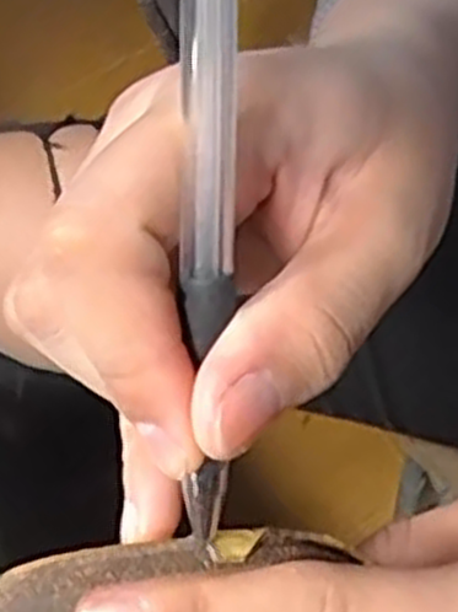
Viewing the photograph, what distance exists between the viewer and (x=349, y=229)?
0.180 m

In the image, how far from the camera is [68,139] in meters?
0.464

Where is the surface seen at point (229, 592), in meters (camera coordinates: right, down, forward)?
(0.000, 0.052, 0.181)

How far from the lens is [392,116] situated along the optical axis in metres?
0.190

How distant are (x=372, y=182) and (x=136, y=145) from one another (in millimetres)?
51

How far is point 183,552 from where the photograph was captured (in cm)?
18.0

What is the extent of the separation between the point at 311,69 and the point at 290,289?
0.044 m

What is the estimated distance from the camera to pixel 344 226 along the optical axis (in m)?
0.180

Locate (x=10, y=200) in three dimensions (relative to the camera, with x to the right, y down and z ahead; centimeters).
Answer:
(-10.5, -5.0, 45.6)

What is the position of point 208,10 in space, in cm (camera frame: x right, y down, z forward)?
(-0.3, -4.7, 15.1)

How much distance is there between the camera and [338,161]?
18.3 cm

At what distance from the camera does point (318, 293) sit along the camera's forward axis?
0.167 m

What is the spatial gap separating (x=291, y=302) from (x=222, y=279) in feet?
0.042

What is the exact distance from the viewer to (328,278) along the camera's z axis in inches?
6.68

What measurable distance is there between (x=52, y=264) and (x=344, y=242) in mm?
55

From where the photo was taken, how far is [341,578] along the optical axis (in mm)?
186

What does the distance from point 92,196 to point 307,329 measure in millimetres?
43
